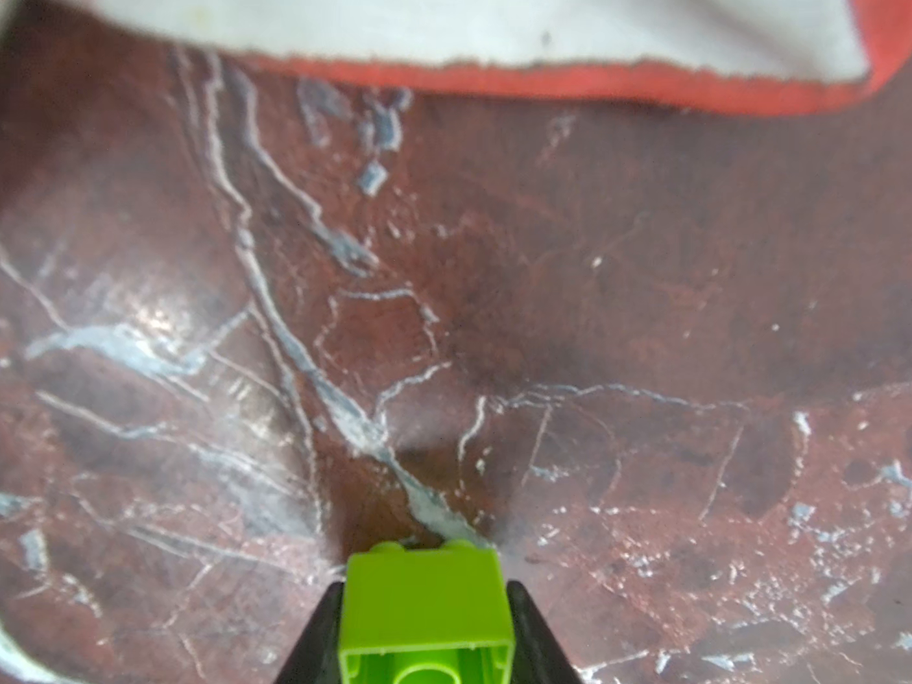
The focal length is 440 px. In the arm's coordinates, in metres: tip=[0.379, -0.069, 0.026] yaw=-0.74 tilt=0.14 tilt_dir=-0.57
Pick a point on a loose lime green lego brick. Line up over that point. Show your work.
Loose lime green lego brick: pixel (426, 637)
Going straight down, the gripper lands at: (425, 598)
Error right in the image ~ -0.002 m
Error up in the image ~ 0.012 m (measured in the arm's xy plane; from this camera angle, the point appears below the landing spot)
Image right, in the arm's axes = (cos(yaw), sin(yaw)) = (cos(-0.74), sin(-0.74)) = (0.738, -0.674)
Image up, in the arm's axes = (-sin(yaw), cos(yaw)) = (0.674, 0.738)
Move = error right * image right + error up * image up = -0.002 * (0.738, -0.674) + 0.012 * (0.674, 0.738) = (0.007, 0.010) m
Target = tip + move = (0.379, -0.069) + (0.007, 0.010) = (0.386, -0.059) m
Length of the move = sqrt(0.007**2 + 0.010**2) = 0.012 m
Lined up to begin with (within 0.02 m)? 0.012 < 0.02, so yes
